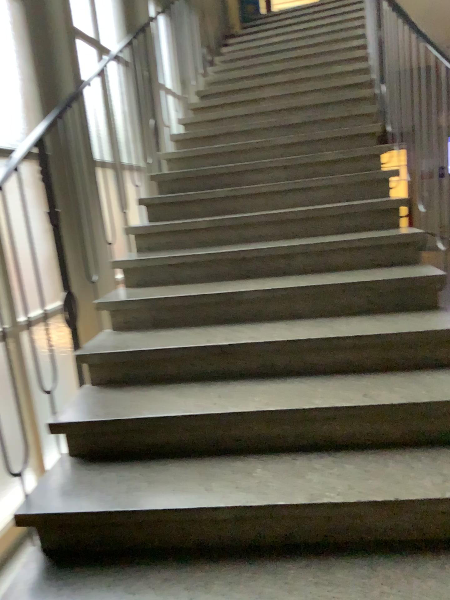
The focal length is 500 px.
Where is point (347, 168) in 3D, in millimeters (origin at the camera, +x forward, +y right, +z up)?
(3131, 777, 788)

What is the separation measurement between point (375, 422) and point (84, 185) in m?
2.10

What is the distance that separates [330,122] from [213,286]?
1.95 metres

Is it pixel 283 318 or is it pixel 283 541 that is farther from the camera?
pixel 283 318

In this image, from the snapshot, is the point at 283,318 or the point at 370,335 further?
the point at 283,318

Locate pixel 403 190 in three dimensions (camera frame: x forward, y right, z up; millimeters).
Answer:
(2785, 1008, 583)

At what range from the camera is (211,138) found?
13.0ft

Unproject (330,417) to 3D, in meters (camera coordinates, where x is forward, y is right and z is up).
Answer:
(1.74, 0.37, -0.44)

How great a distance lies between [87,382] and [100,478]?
1.75 ft

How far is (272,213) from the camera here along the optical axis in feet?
9.72

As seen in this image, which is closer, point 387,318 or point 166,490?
point 166,490

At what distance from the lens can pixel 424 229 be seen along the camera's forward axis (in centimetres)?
264

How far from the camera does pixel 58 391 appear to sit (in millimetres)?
2068

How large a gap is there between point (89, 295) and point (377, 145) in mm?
2105

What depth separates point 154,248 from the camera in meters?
2.94

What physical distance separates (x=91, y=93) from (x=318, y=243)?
1672mm

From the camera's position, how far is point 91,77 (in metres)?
3.01

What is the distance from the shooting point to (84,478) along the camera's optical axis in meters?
1.69

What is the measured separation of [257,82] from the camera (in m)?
4.88

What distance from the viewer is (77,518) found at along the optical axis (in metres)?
1.52

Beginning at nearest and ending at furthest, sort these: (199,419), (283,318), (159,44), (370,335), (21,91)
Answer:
(199,419) < (370,335) < (283,318) < (21,91) < (159,44)

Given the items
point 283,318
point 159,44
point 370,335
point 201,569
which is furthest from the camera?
point 159,44

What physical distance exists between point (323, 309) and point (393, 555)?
3.58ft
